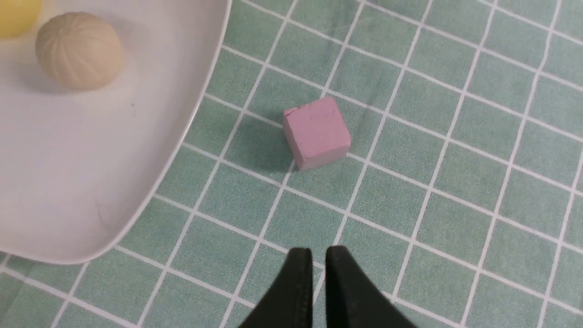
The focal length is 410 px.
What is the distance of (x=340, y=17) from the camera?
332 mm

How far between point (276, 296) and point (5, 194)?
0.269 meters

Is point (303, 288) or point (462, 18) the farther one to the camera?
point (462, 18)

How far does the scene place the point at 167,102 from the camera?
29.6cm

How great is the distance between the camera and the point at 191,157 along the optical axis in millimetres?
298

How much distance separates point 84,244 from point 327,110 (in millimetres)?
177

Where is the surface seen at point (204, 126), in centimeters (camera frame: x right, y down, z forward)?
(-7.0, -3.3, 30.4)

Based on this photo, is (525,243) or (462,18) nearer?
(525,243)

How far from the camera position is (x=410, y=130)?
1.026 feet

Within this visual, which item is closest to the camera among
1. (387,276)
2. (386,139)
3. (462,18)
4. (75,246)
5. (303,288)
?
(303,288)

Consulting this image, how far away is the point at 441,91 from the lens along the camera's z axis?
32.2 cm

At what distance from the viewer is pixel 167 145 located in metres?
0.281

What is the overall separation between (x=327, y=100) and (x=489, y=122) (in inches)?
5.30

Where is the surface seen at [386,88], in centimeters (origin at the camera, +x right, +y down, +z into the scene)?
(6.6, -6.5, 32.0)

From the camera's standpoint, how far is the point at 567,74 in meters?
0.332

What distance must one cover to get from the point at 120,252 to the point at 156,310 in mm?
46

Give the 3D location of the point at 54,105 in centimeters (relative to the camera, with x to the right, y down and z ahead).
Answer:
(-17.3, -4.6, 29.2)

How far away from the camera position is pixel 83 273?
0.276 m

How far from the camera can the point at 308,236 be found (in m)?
0.290

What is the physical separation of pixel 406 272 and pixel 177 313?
0.157 metres

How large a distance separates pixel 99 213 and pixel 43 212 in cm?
3.7

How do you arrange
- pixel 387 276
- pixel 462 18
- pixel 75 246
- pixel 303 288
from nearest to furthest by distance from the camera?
pixel 303 288, pixel 75 246, pixel 387 276, pixel 462 18

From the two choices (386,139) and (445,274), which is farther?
(386,139)
